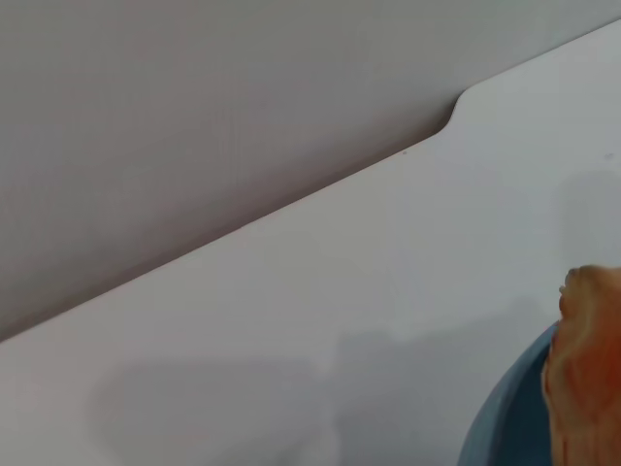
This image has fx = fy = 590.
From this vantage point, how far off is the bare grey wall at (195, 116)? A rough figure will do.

roughly 11in

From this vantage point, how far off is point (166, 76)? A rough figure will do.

roughly 10in

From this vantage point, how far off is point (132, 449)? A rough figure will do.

roughly 10in

